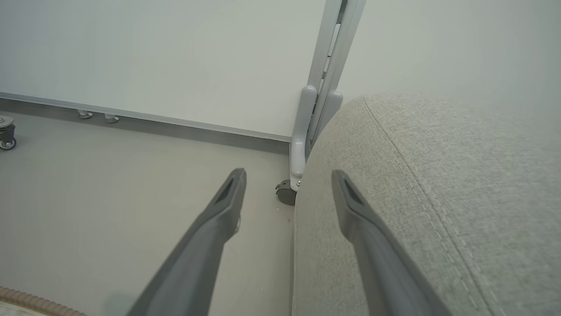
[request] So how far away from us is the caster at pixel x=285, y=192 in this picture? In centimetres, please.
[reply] Approx. 50.8 cm.
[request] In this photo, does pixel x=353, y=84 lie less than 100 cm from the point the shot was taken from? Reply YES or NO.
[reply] YES.
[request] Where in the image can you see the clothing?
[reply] Not in the image.
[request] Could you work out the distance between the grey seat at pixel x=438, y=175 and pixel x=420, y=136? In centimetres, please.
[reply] Approx. 4.7 cm.
